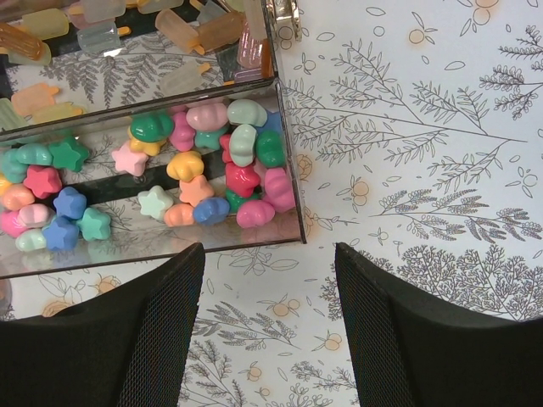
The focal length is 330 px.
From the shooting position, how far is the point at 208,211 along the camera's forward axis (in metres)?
0.207

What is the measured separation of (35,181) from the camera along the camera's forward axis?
225mm

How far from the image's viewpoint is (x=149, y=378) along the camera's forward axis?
0.277ft

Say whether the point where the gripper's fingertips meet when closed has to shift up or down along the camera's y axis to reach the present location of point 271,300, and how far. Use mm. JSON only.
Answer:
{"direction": "down", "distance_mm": 50}

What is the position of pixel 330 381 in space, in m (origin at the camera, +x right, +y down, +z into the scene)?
(0.046, 0.137, 0.260)

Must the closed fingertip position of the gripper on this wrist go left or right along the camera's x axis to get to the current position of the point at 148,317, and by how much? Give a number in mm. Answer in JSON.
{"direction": "left", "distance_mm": 29}

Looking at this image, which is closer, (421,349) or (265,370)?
(421,349)

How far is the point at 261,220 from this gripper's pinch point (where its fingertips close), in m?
0.053

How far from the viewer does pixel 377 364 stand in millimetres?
88

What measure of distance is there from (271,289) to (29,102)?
0.699 feet

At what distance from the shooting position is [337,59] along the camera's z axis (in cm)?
20.5

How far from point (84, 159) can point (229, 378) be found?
0.657 feet

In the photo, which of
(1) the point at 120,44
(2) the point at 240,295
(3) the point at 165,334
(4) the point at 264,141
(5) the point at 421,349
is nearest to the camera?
(5) the point at 421,349

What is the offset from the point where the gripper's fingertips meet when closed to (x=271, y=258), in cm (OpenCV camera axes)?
(0.1, 1.8, 9.1)

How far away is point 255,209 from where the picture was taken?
200 mm

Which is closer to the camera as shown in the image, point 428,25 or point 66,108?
point 428,25

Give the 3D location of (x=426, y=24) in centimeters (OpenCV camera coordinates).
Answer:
(9.2, -10.9, 19.6)

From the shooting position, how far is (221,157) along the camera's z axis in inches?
8.82

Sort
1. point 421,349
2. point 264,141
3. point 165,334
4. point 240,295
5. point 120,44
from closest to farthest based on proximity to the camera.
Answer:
point 421,349 < point 165,334 < point 264,141 < point 120,44 < point 240,295

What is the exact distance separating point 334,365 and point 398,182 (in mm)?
147

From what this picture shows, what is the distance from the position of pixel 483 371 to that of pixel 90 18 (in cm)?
25.5

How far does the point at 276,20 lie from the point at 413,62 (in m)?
0.090

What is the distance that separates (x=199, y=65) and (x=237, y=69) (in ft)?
0.080

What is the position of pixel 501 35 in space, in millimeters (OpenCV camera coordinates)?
(134, -101, 193)

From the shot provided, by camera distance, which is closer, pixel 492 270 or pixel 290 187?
pixel 290 187

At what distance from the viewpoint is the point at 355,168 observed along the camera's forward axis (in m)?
0.220

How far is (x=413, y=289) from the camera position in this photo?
0.092m
